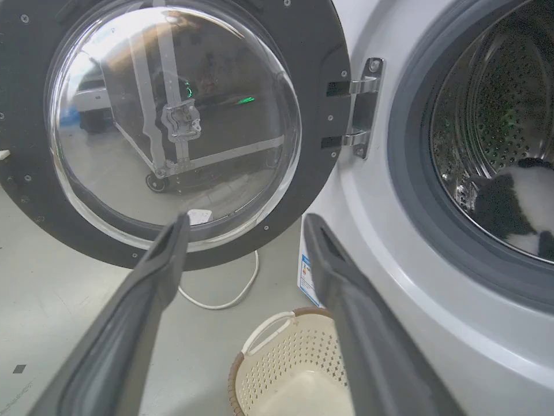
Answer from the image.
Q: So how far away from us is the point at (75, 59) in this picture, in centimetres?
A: About 25.6 cm.
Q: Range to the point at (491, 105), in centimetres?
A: About 60.8 cm.
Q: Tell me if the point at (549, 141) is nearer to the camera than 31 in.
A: Yes.
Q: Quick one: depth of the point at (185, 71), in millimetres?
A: About 282 mm.
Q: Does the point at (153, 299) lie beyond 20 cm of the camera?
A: No.
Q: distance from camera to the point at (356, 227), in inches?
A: About 19.3 in.
